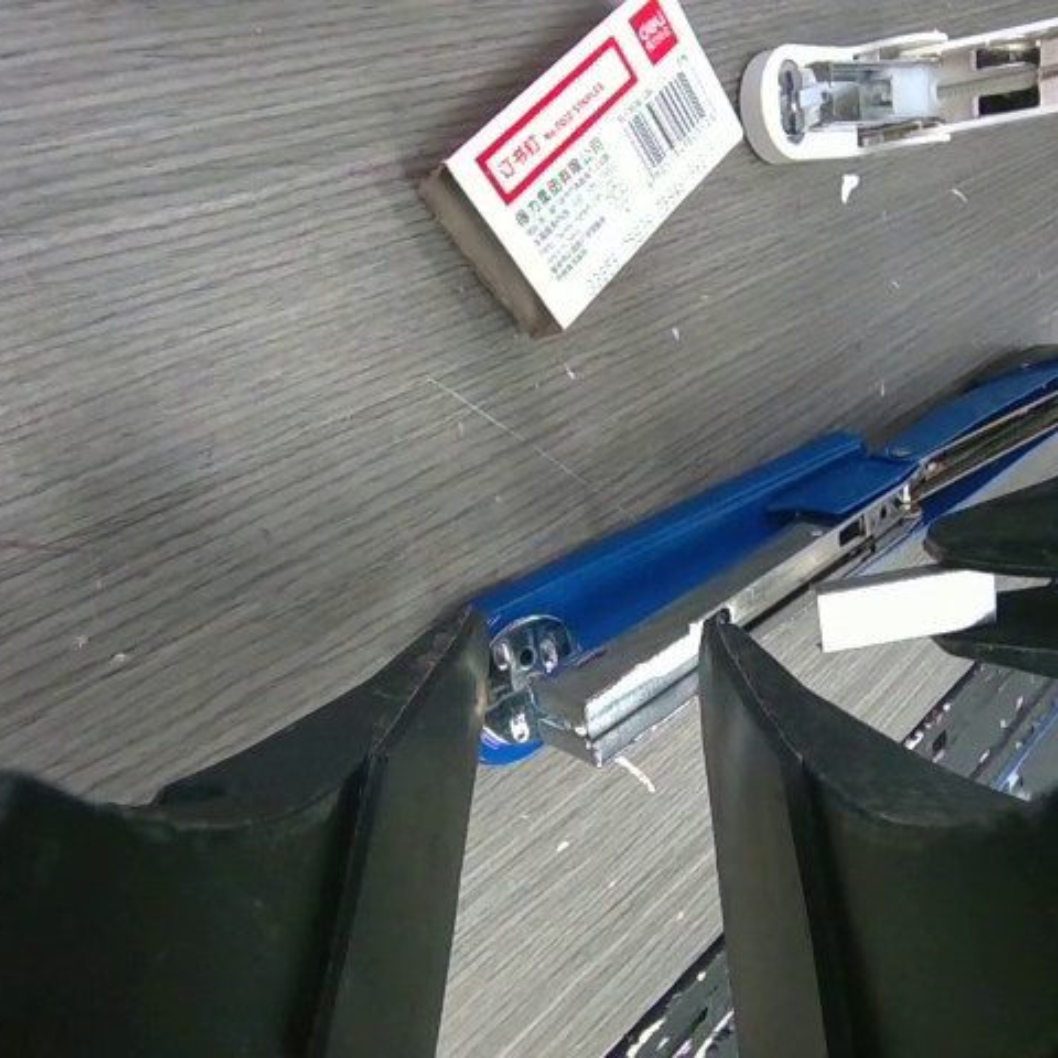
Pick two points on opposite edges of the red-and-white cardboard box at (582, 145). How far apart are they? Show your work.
Actual span ~ 3.6 cm
Opposite edges: (531, 87), (655, 227)
Span in pixels = sqrt((655 - 531)**2 + (227 - 87)**2) = 187 px
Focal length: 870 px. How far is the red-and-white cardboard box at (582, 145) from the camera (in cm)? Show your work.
Distance = focal length * actual span / span in pixels = 870 * 3.6 / 187 = 16.7 cm
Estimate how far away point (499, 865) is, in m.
0.197
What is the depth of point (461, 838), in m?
0.123
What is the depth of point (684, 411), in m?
0.217
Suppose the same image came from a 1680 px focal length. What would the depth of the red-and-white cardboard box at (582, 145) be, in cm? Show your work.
Distance = focal length * actual span / span in pixels = 1680 * 3.6 / 187 = 32.3 cm
